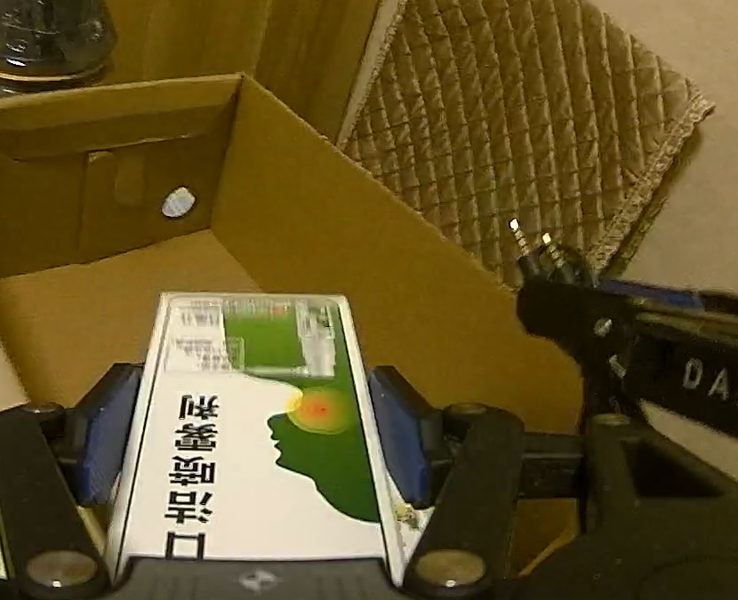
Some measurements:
> Which is closer to where the photo was taken from, the surface at (236, 263) or the surface at (356, 179)?
Pretty sure it's the surface at (356, 179).
> Checking: how far is the surface at (554, 324) from my camera right now? A rough figure will do.
I'd say 20 cm.
> Tell me if the surface at (303, 14) is nearer to the camera than 60 cm. Yes or no?
no
> how far the surface at (554, 324) from the surface at (127, 17)
A rough figure will do.
roughly 65 cm
> Could you estimate how far the surface at (127, 17) is from the camera? A rough figure will do.
66 cm from the camera.
> From the camera, how far is the surface at (219, 233)? A rough figure will do.
It's about 48 cm away.
